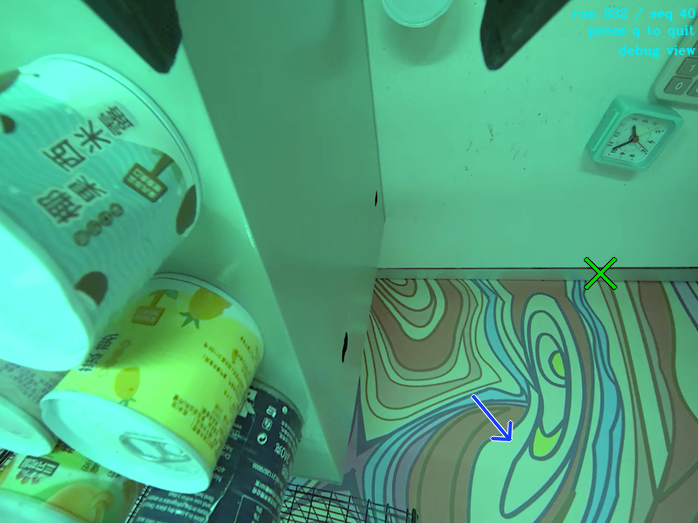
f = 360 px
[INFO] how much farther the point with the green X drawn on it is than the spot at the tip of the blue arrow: 121 mm
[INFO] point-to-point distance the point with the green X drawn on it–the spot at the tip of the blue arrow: 288 mm
